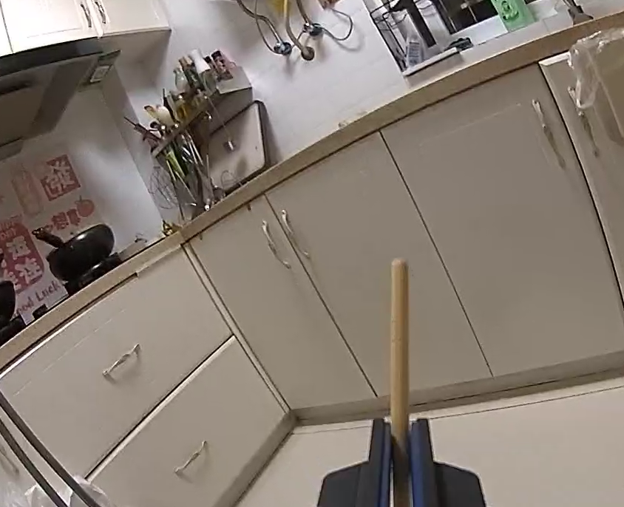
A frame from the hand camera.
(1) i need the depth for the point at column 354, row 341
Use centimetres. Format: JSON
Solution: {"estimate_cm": 124.1}
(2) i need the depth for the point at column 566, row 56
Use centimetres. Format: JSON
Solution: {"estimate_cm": 68.6}
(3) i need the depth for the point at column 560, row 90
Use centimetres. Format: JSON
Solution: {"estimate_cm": 72.3}
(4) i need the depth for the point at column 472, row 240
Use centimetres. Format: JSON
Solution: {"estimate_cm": 95.2}
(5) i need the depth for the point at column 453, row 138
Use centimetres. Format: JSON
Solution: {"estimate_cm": 89.0}
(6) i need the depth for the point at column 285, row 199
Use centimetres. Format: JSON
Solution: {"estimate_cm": 116.5}
